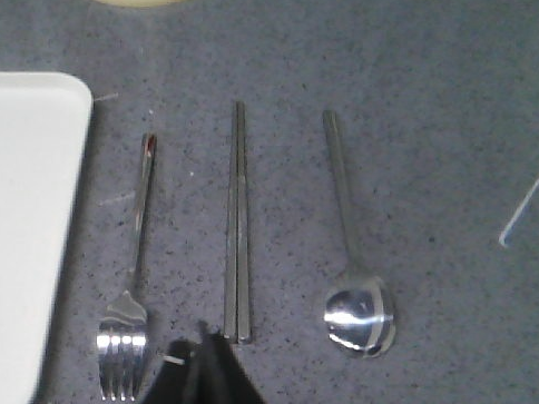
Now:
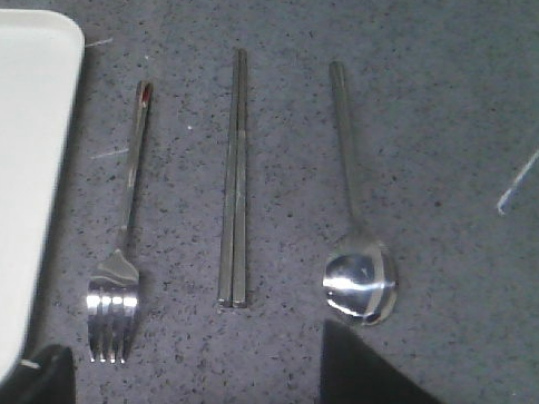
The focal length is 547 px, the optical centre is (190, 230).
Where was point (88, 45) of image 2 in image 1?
[96, 101]
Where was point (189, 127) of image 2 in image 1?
[192, 174]
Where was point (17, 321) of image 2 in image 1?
[31, 362]
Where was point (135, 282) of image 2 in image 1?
[143, 321]
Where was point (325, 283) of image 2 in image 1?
[326, 318]
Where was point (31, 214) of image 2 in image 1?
[44, 259]
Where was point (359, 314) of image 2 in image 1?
[360, 347]
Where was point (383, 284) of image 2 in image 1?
[382, 317]
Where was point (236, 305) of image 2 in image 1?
[241, 341]
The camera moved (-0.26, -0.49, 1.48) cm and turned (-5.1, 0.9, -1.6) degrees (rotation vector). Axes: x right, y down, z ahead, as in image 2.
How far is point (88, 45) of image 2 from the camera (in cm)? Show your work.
Same point in image 1: (96, 101)
Lens distortion: small
With the camera's turn undone = (96, 101) rotated by (5.1, -0.9, 1.6) degrees = (89, 45)
Shift in x = 89 - 88 = 1 px, too small to triangulate
Estimated depth ≈ 37.5 cm
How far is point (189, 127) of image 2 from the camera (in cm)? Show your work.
Same point in image 1: (192, 174)
Lens distortion: small
With the camera's turn undone = (192, 174) rotated by (5.1, -0.9, 1.6) degrees = (186, 124)
Shift in x = 186 - 189 = -3 px, too small to triangulate
Estimated depth ≈ 33.6 cm
